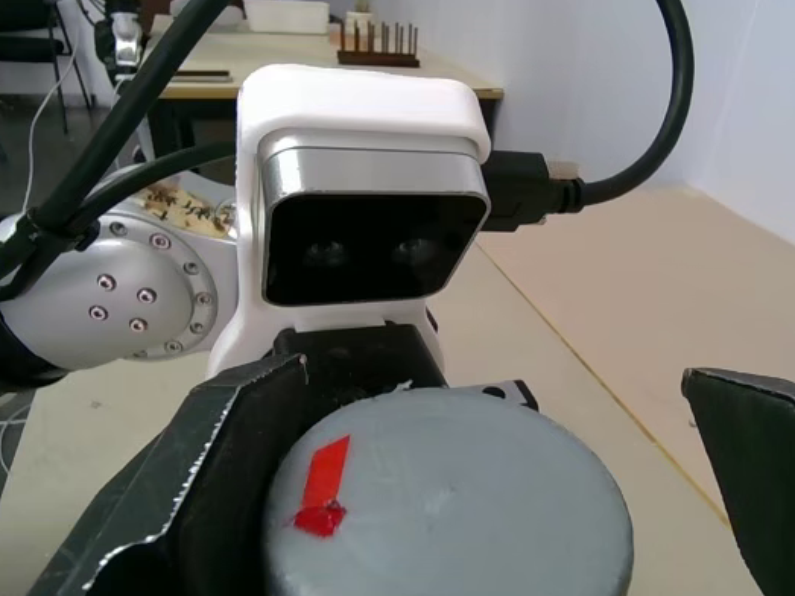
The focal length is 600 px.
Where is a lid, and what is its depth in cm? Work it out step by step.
Location: (443, 529)
Endpoints: (269, 494), (630, 555)
Size in pixels = √((630 − 269)² + (555 − 494)²) = 366 px
Real size ≈ 4.4 cm
Depth = focal length × real size ÷ size in pixels = 600 × 4.4 ÷ 366 = 7.2 cm
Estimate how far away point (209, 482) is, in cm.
6.1
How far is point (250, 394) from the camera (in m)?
0.073
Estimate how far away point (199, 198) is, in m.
0.203
